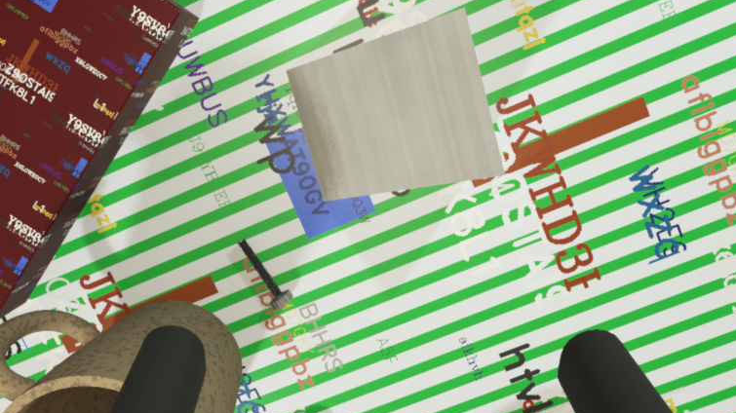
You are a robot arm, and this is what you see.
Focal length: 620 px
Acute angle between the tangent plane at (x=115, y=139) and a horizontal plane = 90 degrees
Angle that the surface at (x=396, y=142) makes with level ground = 36 degrees
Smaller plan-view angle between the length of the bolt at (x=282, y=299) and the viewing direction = 30 degrees
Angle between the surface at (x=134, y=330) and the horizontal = 86 degrees
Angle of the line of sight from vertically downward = 11 degrees
